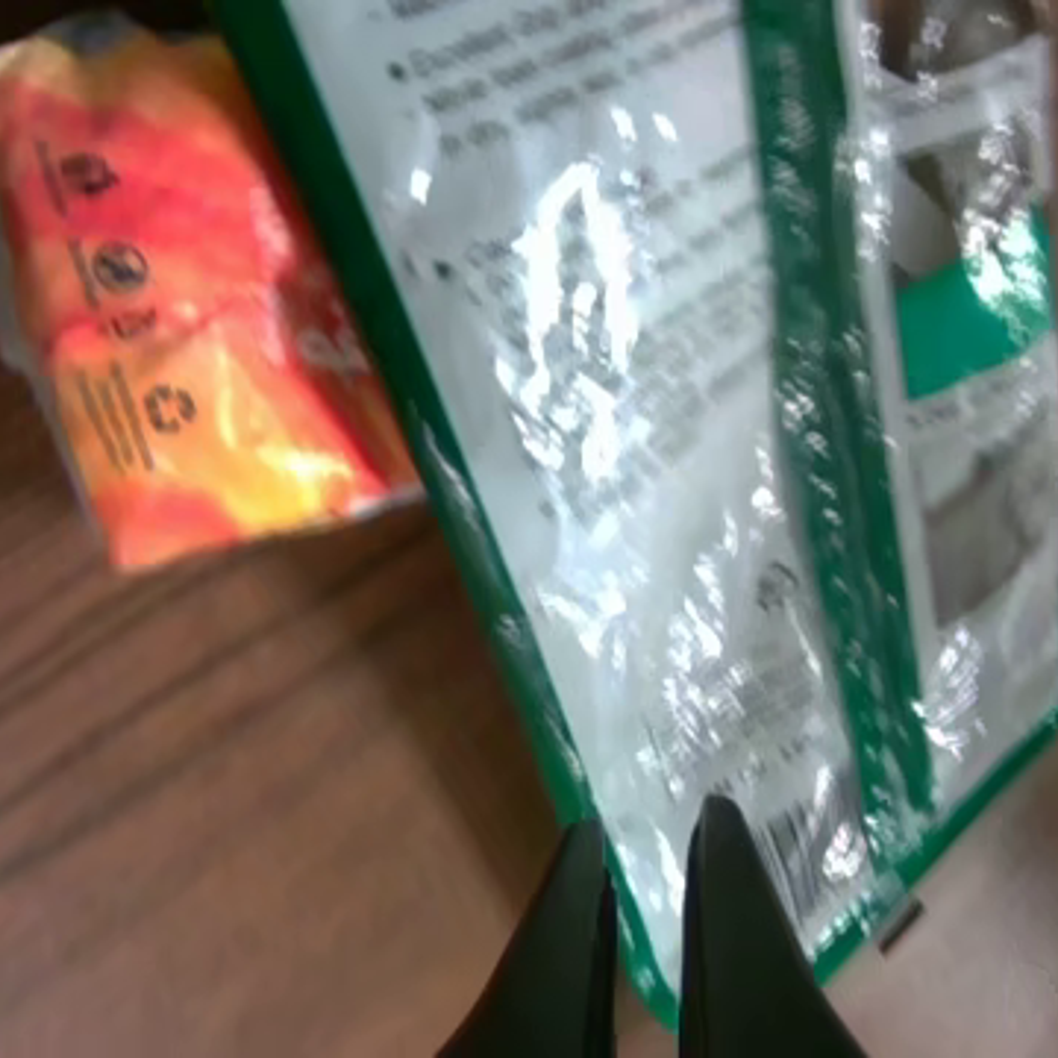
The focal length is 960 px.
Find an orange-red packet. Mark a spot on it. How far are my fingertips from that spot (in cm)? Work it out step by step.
Where the fingertips would meet: pixel (619, 868), depth ≈ 9.5 cm
Orange-red packet: pixel (171, 321), depth ≈ 9.5 cm
Ahead = object depth - fingertip depth = 9.5 - 9.5 = 0.0 cm
Right of the fingertips ≈ -4.5 cm
Down from the fingertips ≈ -5.5 cm
Distance = √(ahead² + right² + down²) = √(0.0² + (-4.5)² + (-5.5)²) = 7.1 cm
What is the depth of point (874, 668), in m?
0.177
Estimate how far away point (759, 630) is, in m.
0.158
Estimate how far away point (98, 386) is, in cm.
9.4
